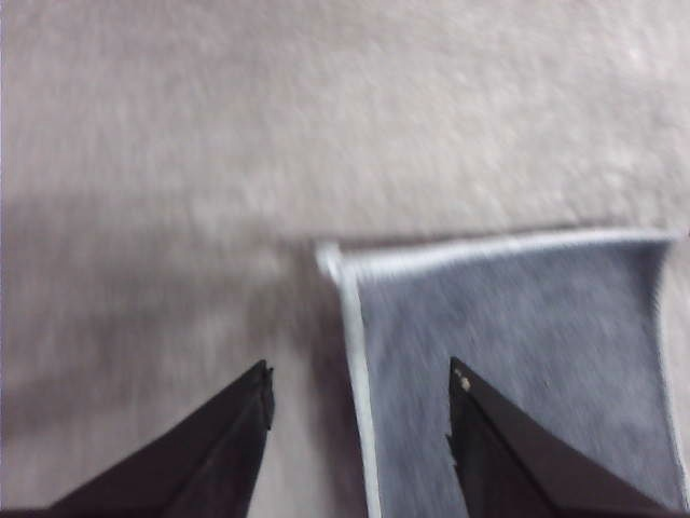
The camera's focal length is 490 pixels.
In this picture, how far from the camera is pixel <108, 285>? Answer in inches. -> 5.1 inches
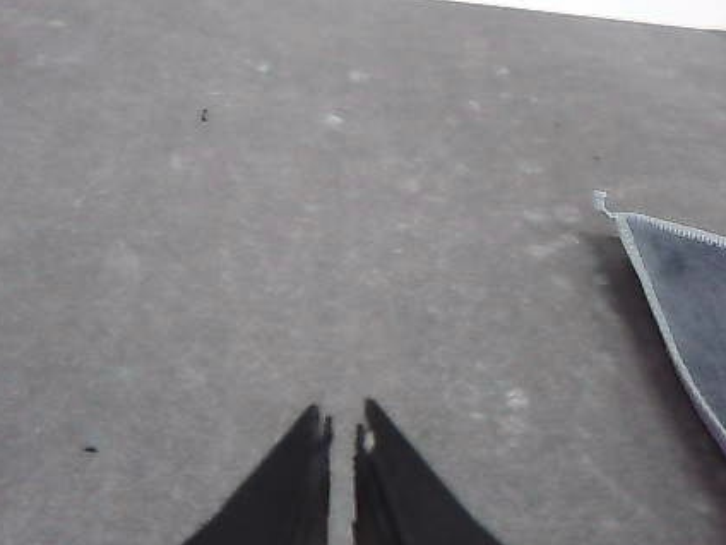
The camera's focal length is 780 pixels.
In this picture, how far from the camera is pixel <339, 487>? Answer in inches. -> 4.6 inches
